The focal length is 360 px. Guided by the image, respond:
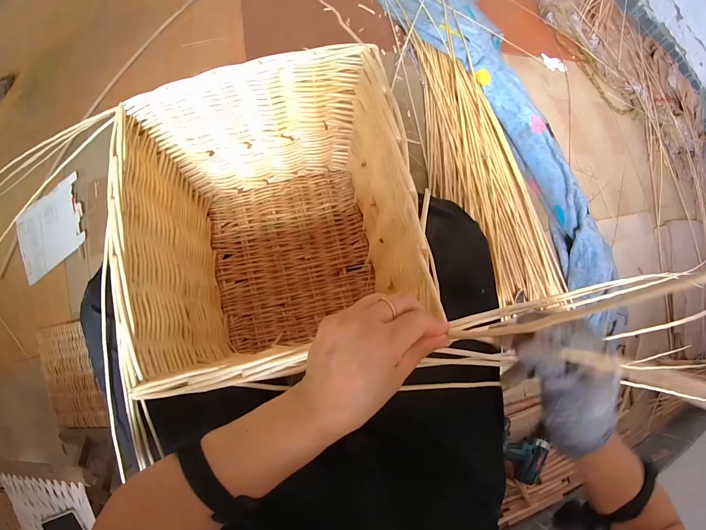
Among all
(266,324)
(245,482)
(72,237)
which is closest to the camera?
(245,482)

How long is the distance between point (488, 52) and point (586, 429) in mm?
980

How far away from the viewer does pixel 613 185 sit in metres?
0.86

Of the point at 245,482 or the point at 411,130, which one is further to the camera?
the point at 411,130

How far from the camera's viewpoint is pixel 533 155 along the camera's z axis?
0.79 meters

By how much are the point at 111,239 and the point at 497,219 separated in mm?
741

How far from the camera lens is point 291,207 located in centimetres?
60.8

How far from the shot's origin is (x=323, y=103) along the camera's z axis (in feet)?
1.39

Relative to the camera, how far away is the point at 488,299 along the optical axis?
35.0cm

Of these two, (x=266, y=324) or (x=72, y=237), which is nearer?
(x=266, y=324)

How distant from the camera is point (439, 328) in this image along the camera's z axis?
26.8 centimetres

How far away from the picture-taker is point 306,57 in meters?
0.33

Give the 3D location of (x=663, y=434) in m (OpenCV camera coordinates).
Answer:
(0.939, 0.488, 0.698)

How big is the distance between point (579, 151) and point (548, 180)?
0.25 metres

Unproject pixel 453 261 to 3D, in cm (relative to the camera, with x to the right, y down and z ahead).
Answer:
(10.4, -0.4, 36.6)

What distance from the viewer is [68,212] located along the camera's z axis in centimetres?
70.7

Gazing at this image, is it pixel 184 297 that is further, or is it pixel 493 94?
pixel 493 94

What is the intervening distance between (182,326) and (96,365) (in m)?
0.12

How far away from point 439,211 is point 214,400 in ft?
1.07

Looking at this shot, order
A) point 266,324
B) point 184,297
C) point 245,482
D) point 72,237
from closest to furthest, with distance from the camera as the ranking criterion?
1. point 245,482
2. point 184,297
3. point 266,324
4. point 72,237

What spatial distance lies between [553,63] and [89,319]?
1.30 meters

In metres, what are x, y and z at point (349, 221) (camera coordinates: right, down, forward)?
(-0.006, -0.073, 0.609)

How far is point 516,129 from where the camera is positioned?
0.80 meters
